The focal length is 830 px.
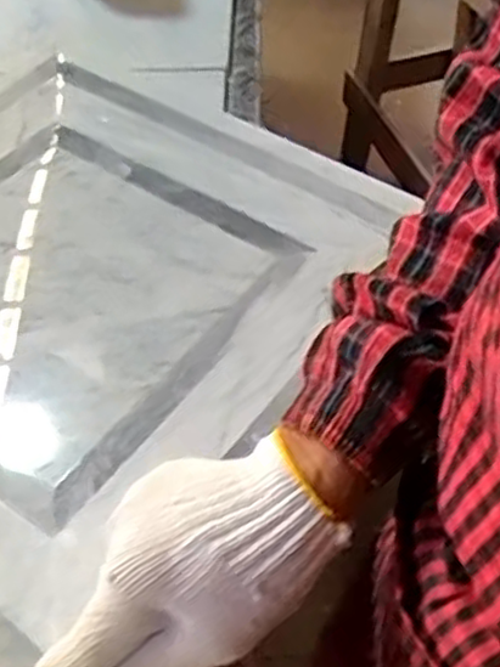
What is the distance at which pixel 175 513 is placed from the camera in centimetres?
33.6

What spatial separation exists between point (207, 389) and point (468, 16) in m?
1.32

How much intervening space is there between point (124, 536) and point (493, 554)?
0.484 ft

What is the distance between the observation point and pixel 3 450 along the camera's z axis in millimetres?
447

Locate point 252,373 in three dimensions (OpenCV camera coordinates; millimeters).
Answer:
(2, 23, 469)

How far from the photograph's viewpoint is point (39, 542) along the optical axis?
1.372ft

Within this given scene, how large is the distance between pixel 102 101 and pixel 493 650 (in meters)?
0.48

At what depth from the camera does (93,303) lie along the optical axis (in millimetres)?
507

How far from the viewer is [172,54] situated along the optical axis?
0.70 m

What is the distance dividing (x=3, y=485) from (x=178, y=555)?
0.479ft

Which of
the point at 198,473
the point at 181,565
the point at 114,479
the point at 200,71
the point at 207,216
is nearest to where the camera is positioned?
the point at 181,565

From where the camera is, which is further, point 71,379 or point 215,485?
point 71,379

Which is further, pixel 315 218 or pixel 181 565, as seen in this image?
pixel 315 218

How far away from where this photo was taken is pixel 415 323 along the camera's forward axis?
33.2 centimetres

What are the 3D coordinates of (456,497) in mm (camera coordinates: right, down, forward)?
(70, 56, 278)

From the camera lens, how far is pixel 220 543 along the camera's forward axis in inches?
12.81

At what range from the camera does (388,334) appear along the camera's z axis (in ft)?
1.08

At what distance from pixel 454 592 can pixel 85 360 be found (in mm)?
248

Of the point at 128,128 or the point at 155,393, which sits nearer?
the point at 155,393

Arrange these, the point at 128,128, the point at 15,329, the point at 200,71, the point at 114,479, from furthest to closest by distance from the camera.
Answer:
the point at 200,71 > the point at 128,128 > the point at 15,329 > the point at 114,479

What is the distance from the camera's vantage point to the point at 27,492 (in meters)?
0.43

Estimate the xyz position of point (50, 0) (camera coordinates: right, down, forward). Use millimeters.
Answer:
(-180, -302, 762)

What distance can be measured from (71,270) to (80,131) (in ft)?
0.44
